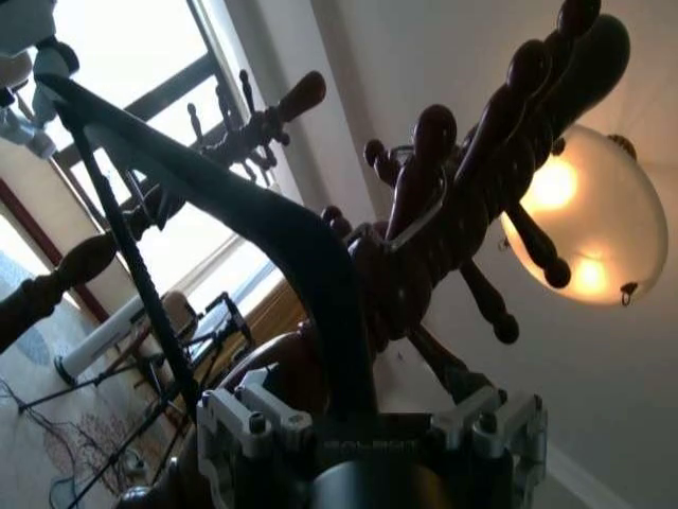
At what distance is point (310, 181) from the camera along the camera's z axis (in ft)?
11.983

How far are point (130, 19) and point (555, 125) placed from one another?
4.317 meters

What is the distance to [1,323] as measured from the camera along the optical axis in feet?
2.894

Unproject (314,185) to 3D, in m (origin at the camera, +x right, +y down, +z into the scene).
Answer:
(-0.303, -0.605, 3.664)

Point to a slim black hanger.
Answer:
(265, 228)

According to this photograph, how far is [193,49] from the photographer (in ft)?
13.028

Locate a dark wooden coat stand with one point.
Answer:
(445, 202)

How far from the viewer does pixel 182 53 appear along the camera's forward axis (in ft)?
12.820

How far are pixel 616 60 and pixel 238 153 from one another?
38.13 inches

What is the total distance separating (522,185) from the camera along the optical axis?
38.2 cm

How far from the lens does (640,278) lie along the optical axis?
107.1cm

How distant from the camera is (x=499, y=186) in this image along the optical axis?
38.0 cm

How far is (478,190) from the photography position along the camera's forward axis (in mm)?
362

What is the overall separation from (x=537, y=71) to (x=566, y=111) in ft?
0.687

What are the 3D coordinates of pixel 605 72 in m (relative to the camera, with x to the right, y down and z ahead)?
(0.339, -0.182, 0.441)
